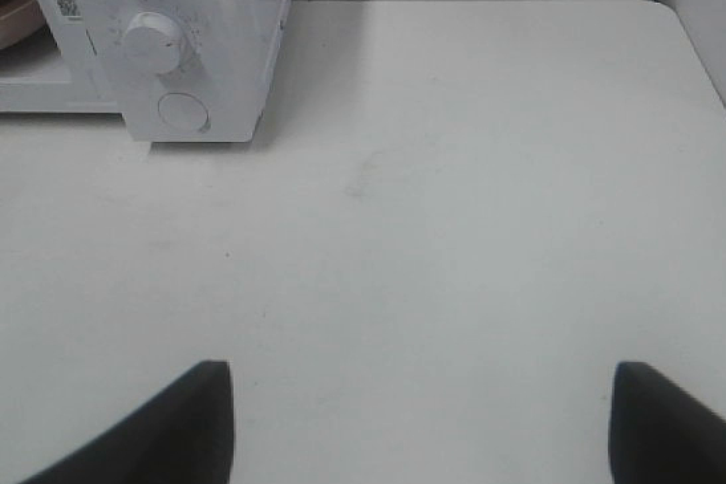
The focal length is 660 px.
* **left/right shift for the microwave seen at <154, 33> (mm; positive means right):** -167
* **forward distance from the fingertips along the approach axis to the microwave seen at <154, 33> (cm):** 35.1
